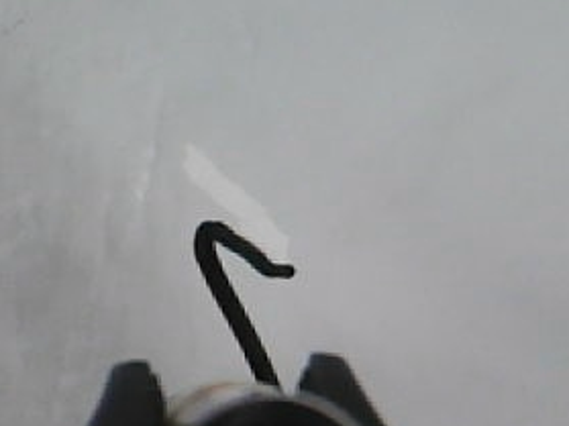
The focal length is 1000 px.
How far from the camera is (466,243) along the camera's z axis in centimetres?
18.5

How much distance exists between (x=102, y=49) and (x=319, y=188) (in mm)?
69

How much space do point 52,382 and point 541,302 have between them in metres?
0.105

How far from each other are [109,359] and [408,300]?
0.066 metres

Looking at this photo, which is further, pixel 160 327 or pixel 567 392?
pixel 160 327

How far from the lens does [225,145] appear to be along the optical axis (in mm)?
213

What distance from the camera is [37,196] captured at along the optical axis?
0.231 meters

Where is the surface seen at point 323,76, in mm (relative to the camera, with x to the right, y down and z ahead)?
(8, -28, 207)

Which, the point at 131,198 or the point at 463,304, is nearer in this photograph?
the point at 463,304

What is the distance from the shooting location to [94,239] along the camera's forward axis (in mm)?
221

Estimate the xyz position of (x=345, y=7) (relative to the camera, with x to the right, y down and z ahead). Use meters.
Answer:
(0.013, -0.043, 0.209)

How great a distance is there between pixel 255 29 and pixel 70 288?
0.071 meters

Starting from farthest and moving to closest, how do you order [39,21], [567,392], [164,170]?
[39,21] → [164,170] → [567,392]

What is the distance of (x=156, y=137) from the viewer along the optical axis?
222mm

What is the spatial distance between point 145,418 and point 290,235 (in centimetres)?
10.1

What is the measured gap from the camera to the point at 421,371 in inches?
7.23

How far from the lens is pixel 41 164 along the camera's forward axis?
0.233 m

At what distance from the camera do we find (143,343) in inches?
8.25

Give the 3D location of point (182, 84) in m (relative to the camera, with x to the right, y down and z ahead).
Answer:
(-0.023, -0.029, 0.222)

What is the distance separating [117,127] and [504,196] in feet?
0.298

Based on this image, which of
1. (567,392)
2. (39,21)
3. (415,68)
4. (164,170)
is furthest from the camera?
(39,21)

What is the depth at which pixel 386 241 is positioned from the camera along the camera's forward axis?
0.192 m

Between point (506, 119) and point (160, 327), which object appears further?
point (160, 327)
